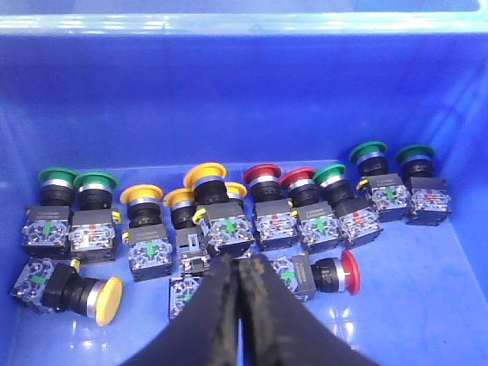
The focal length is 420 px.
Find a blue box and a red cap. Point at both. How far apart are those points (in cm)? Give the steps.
Blue box: pixel (138, 103), depth ≈ 35.2 cm
Red cap: pixel (306, 172), depth ≈ 40.0 cm
Difference in the image plane ≈ 15.8 cm
Depth difference = 40.0 - 35.2 = 4.8 cm
Straight-line distance = sqrt(difference in the image plane^2 + depth difference^2) = sqrt(15.8^2 + 4.8^2) = 16.5 cm
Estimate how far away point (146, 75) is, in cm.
32.9
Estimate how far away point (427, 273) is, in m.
0.39
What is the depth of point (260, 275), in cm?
9.9
